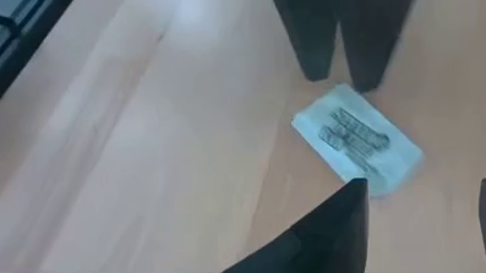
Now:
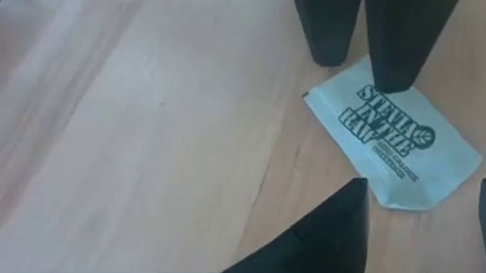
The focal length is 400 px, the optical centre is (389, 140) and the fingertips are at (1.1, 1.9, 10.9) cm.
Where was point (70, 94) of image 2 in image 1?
[98, 135]
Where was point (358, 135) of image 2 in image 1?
[333, 145]
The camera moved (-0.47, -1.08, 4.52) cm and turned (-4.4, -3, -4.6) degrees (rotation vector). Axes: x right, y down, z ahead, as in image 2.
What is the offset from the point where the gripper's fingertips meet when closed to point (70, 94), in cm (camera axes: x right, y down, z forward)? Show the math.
Same point in image 1: (98, 135)
Lens distortion: small
Corrected for the turn = (98, 135) rotated by (4.4, 3, 4.6) degrees = (130, 83)
Disparity in x = 130 - 70 = 60 px
Pixels from centre = 130 - 389 = -259 px
Depth = (focal length × move right - pixels from centre × move ahead) / disparity = (400 × (-0.47) - (-259) × 4.52) / 60 = (-188 - (-1170.68)) / 60 = 982.68 / 60 = 16.4 cm
Right of the camera ≈ -13.3 cm
Down from the camera ≈ -1.9 cm
Offset = (right, down, depth) - fingertips = (-13.3, -1.9, 16.4) - (1.1, 1.9, 10.9) = (-14.4, -3.8, 5.5) cm
Between the fingers? no
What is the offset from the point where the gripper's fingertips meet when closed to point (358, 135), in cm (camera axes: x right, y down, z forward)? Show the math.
Same point in image 1: (333, 145)
Lens distortion: small
Corrected for the turn = (333, 145) rotated by (4.4, 3, 4.6) degrees = (355, 111)
Disparity in y = 111 - 135 = -24 px
Pixels from centre = 111 - 140 = -29 px
Depth = (focal length × move down - pixels from centre × move ahead) / disparity = (400 × (-1.08) - (-29) × 4.52) / (-24) = (-432 - (-131.08)) / (-24) = -300.92 / (-24) = 12.5 cm
Right of the camera = (x - centre x) × depth / focal length = (358 - 389) × 12.5 / 400 = -1.0 cm
Down from the camera = (y - centre y) × depth / focal length = (135 - 140) × 12.5 / 400 = -0.2 cm
Offset = (right, down, depth) - fingertips = (-1.0, -0.2, 12.5) - (1.1, 1.9, 10.9) = (-2.1, -2.1, 1.6) cm
Between the fingers? no
